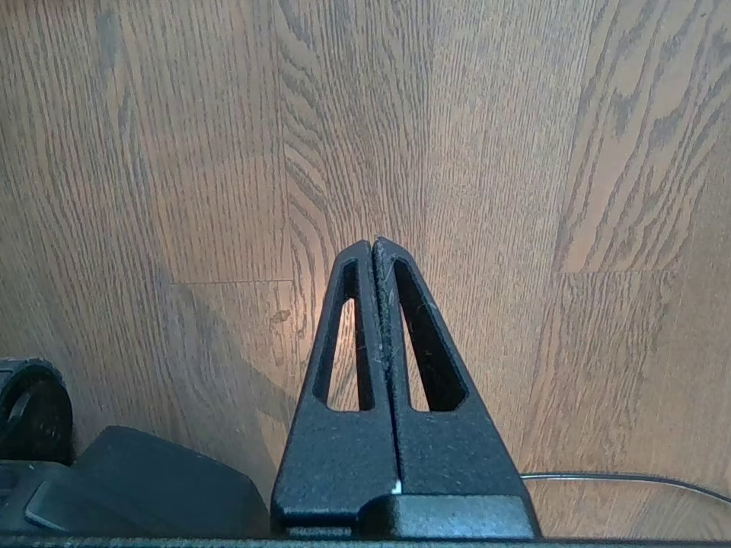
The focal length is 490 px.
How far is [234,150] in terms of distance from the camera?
419mm

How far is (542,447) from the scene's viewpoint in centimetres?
56.0

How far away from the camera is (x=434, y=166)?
1.414ft

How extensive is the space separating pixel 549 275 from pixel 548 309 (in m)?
0.04

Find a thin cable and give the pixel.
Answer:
[667, 482]

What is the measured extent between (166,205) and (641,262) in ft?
1.47

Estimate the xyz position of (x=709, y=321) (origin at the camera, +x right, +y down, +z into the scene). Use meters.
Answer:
(0.344, 0.048, 0.512)

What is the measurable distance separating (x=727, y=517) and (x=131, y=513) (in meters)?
0.68

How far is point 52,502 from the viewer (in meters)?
0.32

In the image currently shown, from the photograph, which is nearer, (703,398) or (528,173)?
(528,173)

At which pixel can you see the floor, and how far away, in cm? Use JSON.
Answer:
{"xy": [528, 153], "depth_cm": 43.1}

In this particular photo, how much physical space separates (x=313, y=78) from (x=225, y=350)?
280 mm

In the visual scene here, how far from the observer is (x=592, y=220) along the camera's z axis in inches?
18.01

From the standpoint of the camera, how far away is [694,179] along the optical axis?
1.477 ft

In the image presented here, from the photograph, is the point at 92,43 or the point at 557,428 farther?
the point at 557,428

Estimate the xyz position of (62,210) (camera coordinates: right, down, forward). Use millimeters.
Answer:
(-281, -59, 431)

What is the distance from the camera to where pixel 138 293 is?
0.47m

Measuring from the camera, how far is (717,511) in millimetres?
618

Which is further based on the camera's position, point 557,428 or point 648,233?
point 557,428
